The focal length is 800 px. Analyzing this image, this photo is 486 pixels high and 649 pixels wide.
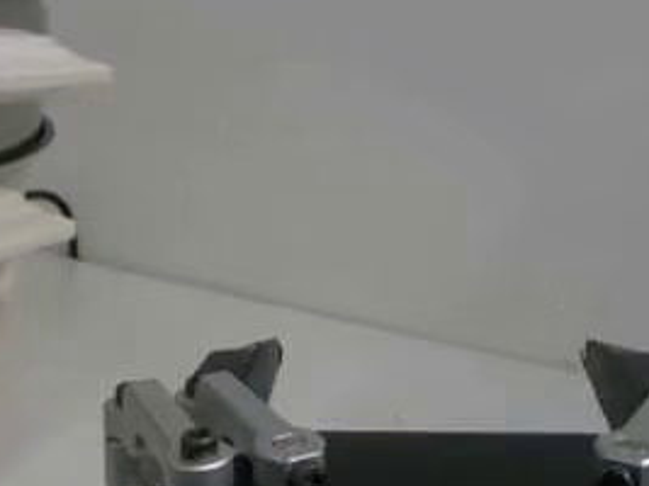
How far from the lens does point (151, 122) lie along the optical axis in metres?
0.603

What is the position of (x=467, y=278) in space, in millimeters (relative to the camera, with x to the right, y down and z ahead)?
(102, 24, 557)

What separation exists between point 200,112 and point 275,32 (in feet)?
0.273

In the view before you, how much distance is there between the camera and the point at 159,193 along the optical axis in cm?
61.5

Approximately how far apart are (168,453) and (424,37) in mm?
424

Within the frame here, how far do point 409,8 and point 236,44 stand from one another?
129 millimetres

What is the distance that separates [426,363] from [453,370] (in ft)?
0.063

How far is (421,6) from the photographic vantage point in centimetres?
52.0

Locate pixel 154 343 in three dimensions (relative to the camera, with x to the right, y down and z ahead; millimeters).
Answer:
(-106, 62, 524)

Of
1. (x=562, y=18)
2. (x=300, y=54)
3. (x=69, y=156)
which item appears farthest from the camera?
(x=69, y=156)

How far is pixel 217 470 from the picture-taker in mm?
146

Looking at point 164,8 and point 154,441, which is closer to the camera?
point 154,441

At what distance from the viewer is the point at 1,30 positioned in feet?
0.969

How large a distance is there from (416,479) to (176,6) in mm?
492

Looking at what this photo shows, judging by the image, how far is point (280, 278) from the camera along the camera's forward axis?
60.1cm

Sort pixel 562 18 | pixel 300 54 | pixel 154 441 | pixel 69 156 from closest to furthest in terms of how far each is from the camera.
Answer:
pixel 154 441, pixel 562 18, pixel 300 54, pixel 69 156

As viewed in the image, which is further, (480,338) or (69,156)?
(69,156)

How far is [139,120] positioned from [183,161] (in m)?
0.046

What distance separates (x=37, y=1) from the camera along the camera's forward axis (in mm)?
320

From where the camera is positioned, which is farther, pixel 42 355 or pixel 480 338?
pixel 480 338

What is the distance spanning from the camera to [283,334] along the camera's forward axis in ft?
1.833

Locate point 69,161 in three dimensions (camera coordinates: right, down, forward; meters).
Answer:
(-0.196, -0.065, 0.632)

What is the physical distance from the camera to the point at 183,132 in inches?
23.48
